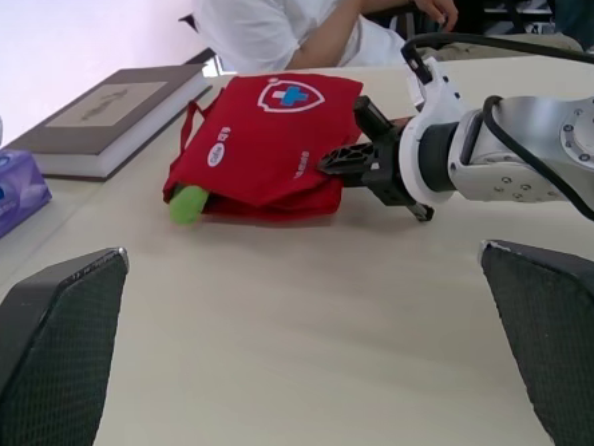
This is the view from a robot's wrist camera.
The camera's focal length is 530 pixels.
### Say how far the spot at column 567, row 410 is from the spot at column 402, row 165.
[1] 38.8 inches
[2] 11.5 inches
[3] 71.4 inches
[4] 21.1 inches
[2] 11.5 inches

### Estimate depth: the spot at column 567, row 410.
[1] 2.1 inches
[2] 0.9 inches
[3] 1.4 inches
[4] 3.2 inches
[4] 3.2 inches

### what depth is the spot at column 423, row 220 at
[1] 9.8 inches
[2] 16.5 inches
[2] 16.5 inches

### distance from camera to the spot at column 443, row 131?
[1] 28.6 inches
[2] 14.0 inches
[2] 14.0 inches

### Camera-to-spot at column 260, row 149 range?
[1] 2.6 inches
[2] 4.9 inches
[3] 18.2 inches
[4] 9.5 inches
[3] 18.2 inches

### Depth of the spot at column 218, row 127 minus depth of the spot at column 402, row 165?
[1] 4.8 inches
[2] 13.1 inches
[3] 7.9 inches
[1] 4.8 inches

